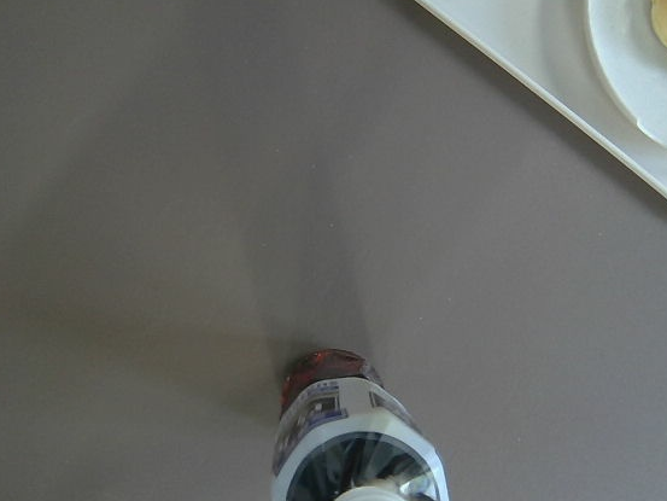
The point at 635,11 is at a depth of 0.38 m.
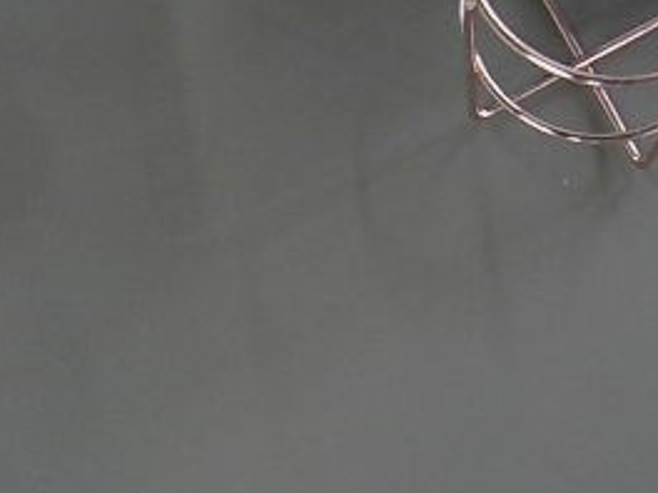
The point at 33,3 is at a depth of 0.46 m.
